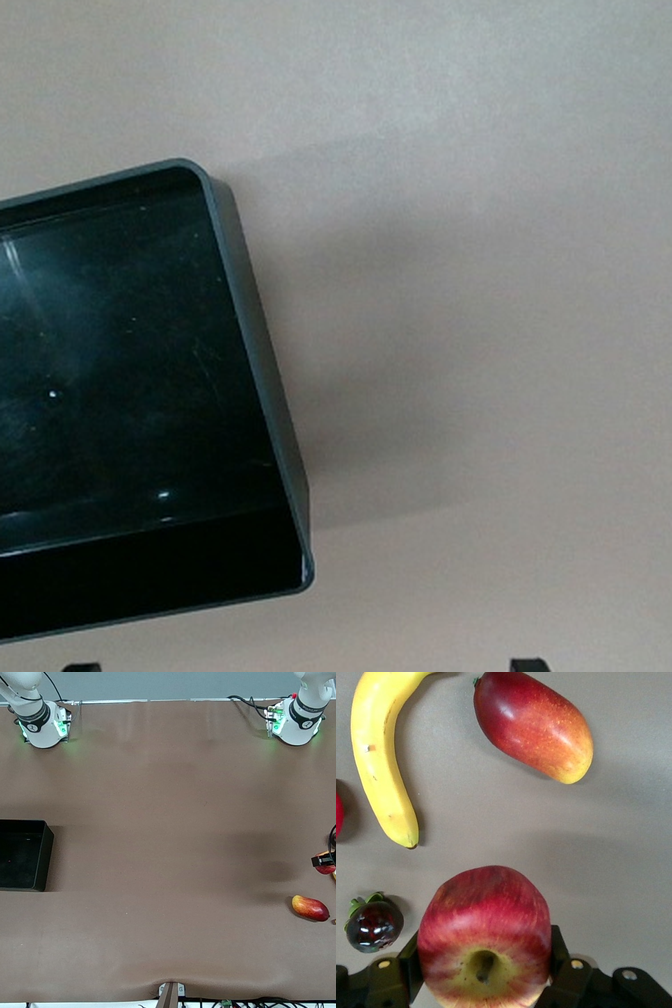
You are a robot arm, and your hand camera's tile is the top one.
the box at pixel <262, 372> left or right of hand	left
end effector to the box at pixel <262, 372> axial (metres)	0.210
